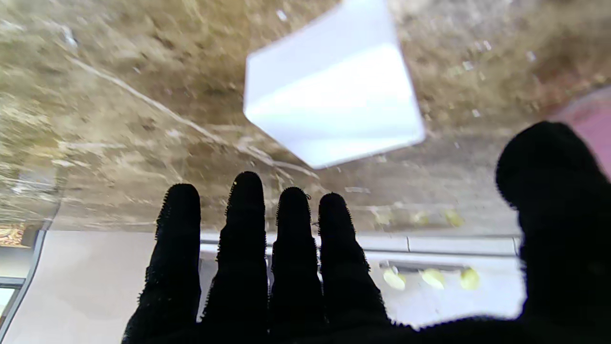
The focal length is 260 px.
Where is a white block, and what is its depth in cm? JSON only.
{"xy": [329, 103], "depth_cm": 9.4}
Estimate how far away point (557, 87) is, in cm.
12.8
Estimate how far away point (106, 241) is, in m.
0.520
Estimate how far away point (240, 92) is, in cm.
13.1
